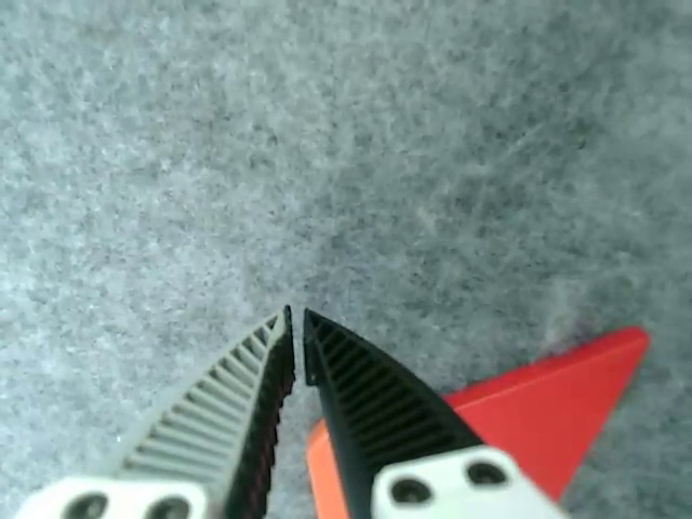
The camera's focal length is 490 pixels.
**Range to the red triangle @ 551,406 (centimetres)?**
13.1 cm

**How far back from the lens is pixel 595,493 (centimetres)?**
14.6 cm

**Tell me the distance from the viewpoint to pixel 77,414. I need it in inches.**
5.7 in

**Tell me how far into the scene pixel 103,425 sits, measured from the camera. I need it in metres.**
0.145 m

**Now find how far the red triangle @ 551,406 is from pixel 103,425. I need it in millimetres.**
128 mm

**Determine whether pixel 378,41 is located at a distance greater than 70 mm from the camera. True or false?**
True

